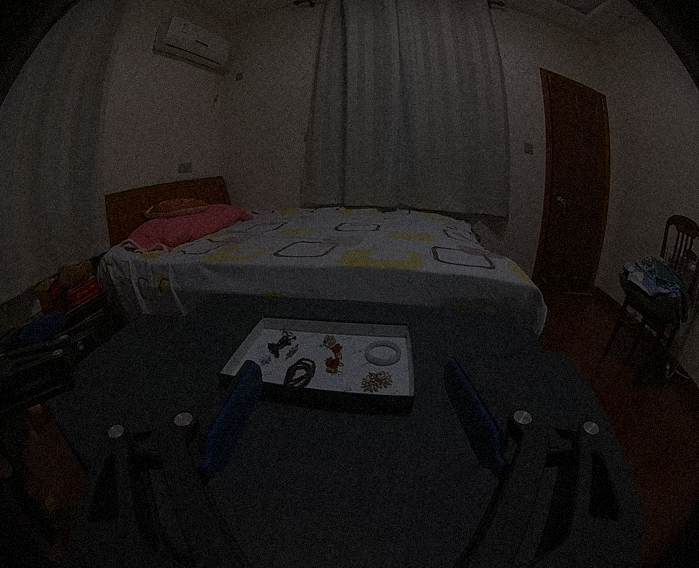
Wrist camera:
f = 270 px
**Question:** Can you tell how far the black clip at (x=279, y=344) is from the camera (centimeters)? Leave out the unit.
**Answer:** 52.7

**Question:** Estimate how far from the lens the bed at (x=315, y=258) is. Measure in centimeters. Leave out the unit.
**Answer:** 86.2

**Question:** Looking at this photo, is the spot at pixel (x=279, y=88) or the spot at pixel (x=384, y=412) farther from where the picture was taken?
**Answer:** spot at pixel (x=279, y=88)

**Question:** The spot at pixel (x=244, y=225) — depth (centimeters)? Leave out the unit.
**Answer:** 160.8

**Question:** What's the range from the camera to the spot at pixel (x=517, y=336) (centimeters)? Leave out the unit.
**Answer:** 55.2

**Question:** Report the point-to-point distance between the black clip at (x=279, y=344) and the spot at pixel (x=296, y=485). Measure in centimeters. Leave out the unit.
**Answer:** 30.8

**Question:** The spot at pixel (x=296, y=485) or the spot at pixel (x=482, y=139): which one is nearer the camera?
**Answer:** spot at pixel (x=296, y=485)

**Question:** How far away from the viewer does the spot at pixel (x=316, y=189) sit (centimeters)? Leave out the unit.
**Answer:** 202.0

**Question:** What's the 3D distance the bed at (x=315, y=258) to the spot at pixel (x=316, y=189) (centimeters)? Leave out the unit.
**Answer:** 137.1

